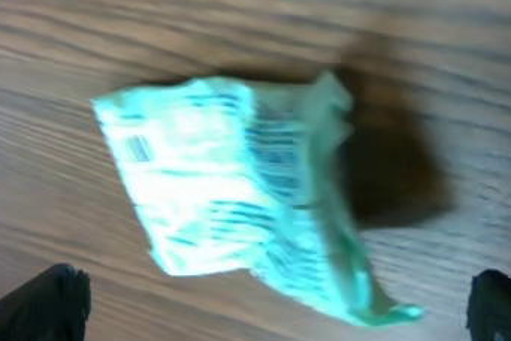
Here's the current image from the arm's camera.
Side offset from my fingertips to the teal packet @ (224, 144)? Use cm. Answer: It comes to 1.9 cm to the left.
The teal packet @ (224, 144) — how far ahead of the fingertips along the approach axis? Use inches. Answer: Approximately 2.2 in.
